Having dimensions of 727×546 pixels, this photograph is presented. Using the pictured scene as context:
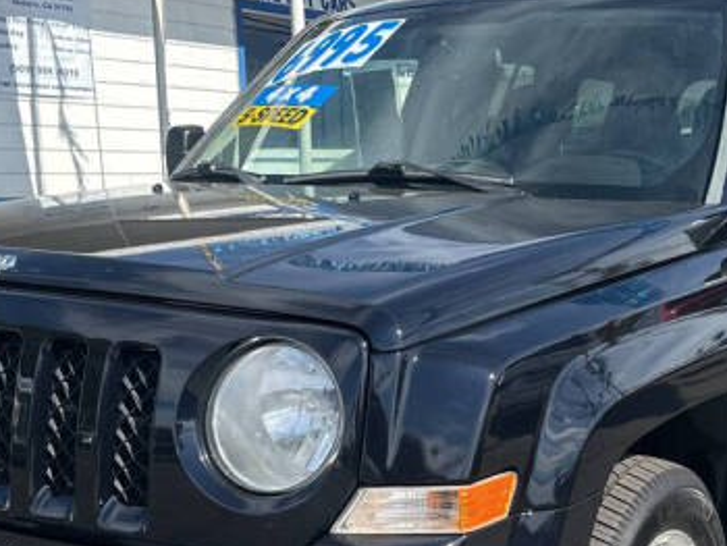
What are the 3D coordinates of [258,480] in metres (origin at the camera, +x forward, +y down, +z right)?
(2.02, 0.33, -0.17)

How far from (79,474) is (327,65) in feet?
6.82

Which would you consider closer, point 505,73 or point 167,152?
point 505,73

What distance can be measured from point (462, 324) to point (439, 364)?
10 cm

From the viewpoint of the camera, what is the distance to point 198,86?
13224 mm

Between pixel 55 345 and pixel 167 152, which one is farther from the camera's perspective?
pixel 167 152

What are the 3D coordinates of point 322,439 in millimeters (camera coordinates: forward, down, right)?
(2014, 265, -64)

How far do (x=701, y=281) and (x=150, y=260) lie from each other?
3.78ft

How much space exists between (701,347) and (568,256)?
1.26 feet

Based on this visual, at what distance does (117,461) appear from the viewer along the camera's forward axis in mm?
2129

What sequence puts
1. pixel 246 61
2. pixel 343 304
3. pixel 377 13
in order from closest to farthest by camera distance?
pixel 343 304 → pixel 377 13 → pixel 246 61

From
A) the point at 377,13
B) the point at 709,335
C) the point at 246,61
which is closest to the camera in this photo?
the point at 709,335

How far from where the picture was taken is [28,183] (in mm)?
11573

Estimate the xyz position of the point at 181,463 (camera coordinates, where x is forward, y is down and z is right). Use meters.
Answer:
(2.04, 0.31, -0.29)

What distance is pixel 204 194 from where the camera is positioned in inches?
129

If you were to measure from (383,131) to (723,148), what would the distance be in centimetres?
94

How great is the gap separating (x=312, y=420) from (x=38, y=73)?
1016cm

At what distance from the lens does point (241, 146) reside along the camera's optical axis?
3.93m

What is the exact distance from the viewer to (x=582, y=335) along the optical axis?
2.25 m

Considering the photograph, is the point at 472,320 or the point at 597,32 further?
the point at 597,32

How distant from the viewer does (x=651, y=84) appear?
325cm

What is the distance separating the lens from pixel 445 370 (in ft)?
6.64

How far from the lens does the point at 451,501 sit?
77.7 inches
